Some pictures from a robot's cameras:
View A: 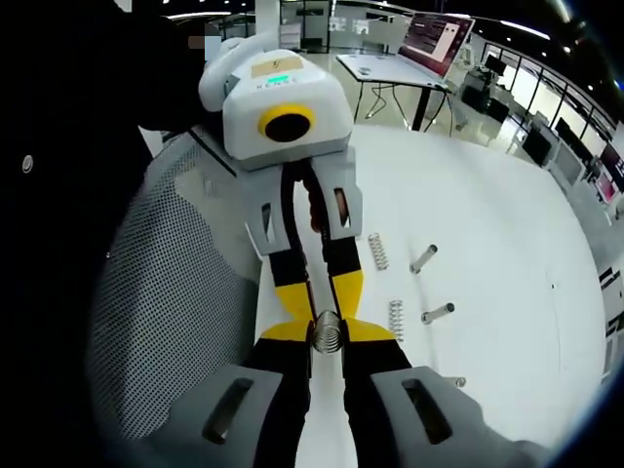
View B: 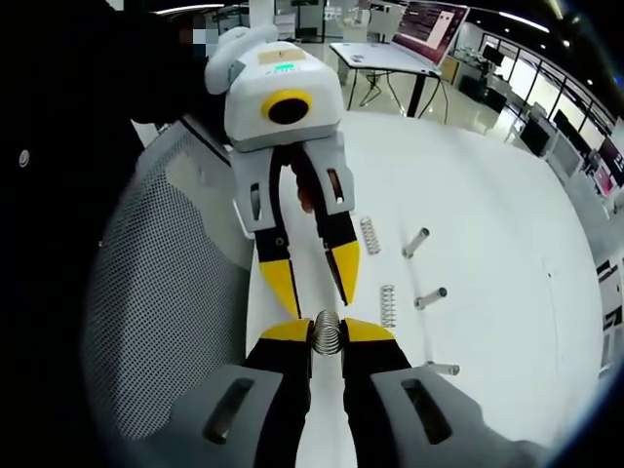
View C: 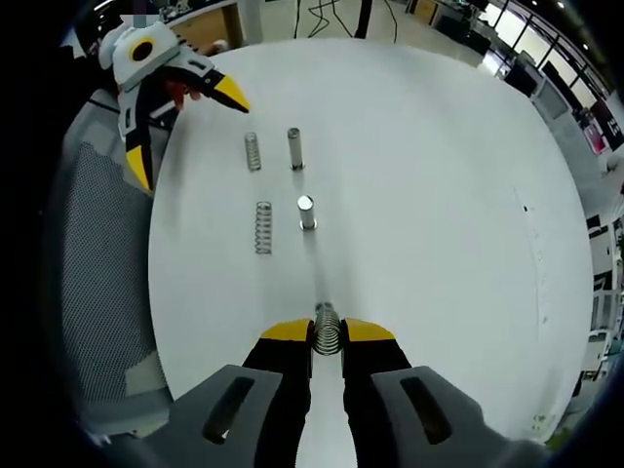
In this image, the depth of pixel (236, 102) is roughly 165 millimetres.
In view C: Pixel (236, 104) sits 167 millimetres from the camera.
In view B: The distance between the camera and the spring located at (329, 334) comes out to 105 millimetres.
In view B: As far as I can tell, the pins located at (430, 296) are 193 millimetres from the camera.
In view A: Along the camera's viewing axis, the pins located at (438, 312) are 187 millimetres out.
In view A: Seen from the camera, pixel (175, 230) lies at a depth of 178 millimetres.
